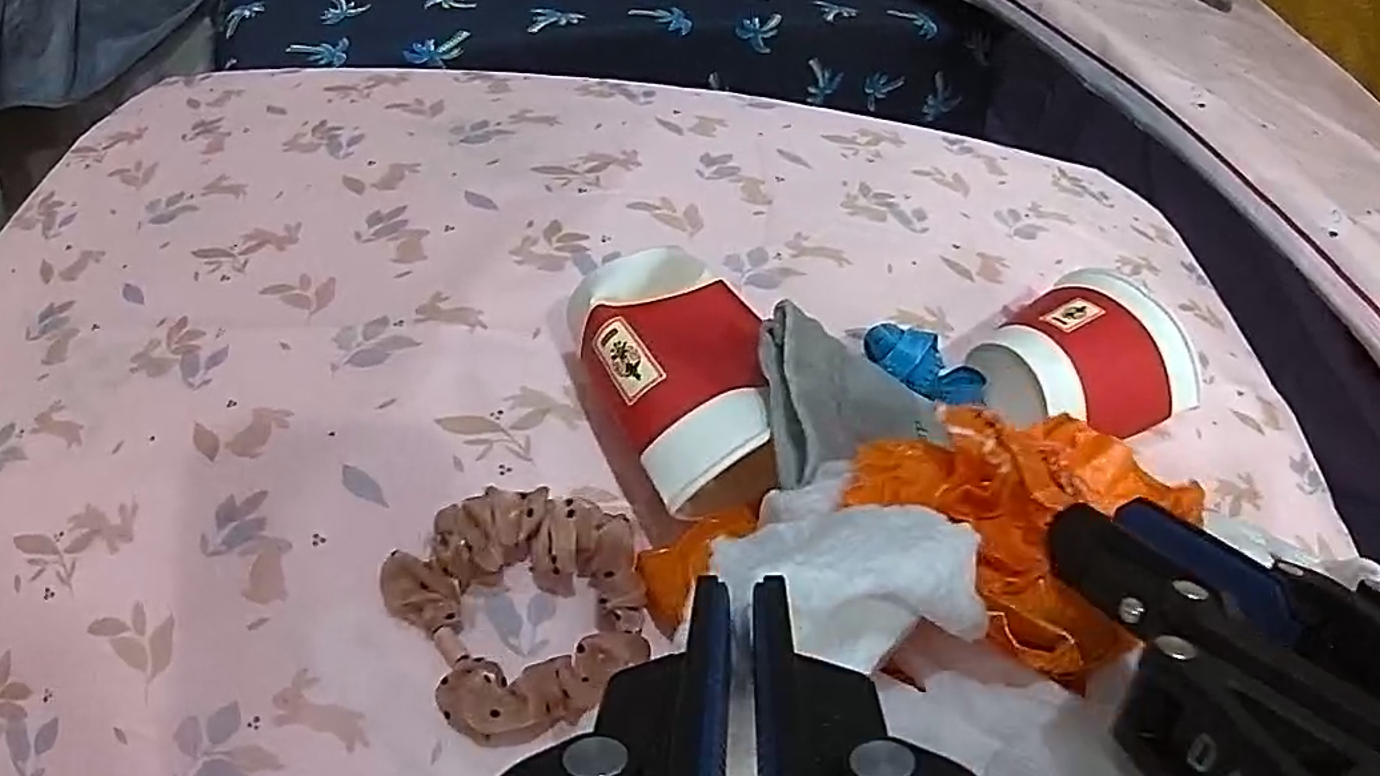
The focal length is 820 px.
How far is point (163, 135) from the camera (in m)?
0.350
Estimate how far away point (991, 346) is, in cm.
29.6
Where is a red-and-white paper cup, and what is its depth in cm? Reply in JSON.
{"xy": [668, 341], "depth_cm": 24.8}
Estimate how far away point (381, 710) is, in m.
0.191
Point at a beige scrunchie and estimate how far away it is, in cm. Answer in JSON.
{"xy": [572, 539], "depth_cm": 22.0}
